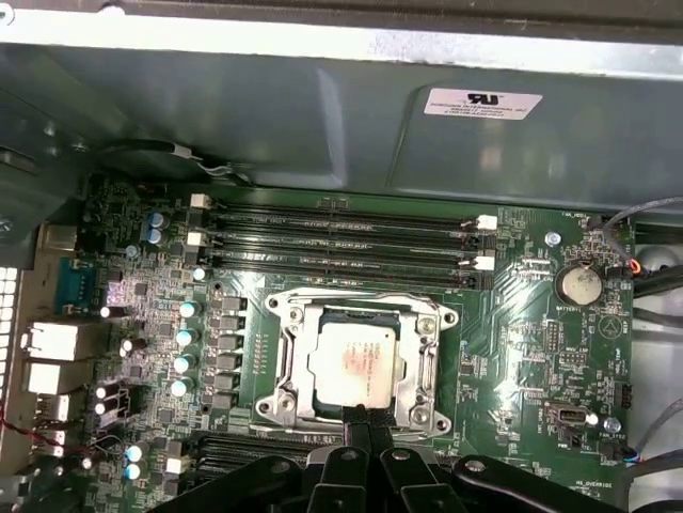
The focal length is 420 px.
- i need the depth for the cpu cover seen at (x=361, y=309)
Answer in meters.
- About 0.221m.
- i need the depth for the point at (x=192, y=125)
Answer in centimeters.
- Estimated at 16.5cm.
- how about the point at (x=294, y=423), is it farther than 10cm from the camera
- Yes.
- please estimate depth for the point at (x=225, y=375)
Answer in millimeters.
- Roughly 222mm from the viewpoint.
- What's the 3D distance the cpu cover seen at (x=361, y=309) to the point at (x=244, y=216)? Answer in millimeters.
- They're about 81mm apart.
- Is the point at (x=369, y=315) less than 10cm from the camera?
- No.
